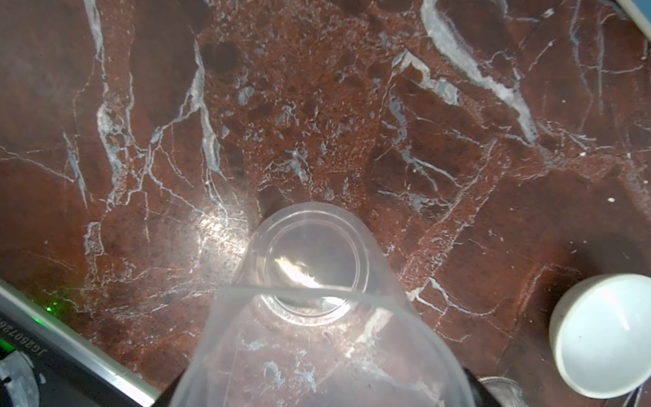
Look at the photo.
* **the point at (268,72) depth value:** 15.5 centimetres
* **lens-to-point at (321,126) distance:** 16.3 centimetres
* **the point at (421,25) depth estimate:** 15.5 centimetres
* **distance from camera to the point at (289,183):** 16.8 centimetres
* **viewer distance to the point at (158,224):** 16.8 centimetres
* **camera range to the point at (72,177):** 16.0 centimetres
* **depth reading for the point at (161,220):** 16.7 centimetres
